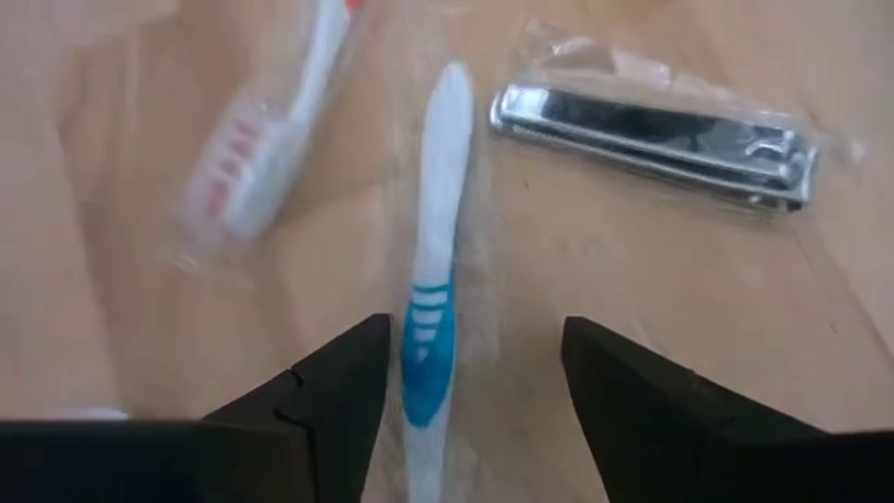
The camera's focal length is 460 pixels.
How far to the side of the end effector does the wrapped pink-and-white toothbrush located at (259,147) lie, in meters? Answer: Left: 0.059 meters.
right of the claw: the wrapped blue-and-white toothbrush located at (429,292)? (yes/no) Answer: No.
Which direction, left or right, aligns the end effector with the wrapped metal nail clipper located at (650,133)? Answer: Right.
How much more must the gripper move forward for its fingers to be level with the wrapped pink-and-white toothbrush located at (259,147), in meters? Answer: ~0.025 meters.
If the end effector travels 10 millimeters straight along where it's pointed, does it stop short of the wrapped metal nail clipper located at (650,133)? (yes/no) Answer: Yes.
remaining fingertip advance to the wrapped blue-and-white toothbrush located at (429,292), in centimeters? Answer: ~0.6 centimeters.
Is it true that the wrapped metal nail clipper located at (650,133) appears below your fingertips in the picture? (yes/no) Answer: No.
